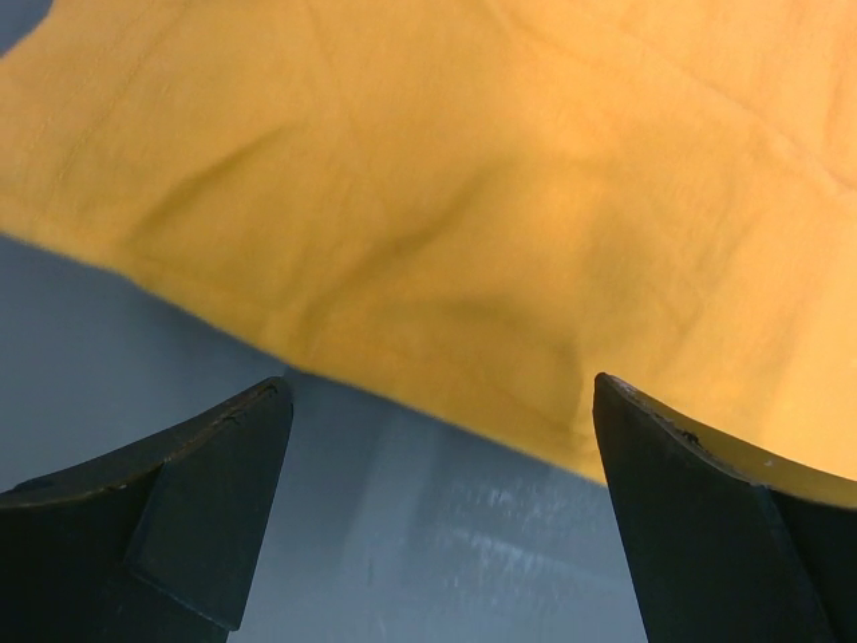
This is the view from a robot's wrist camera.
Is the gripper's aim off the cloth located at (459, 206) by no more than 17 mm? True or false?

false

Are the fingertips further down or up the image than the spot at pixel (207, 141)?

down

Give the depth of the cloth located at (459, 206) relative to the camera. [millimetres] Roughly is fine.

153

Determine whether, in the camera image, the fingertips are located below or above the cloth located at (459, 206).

below

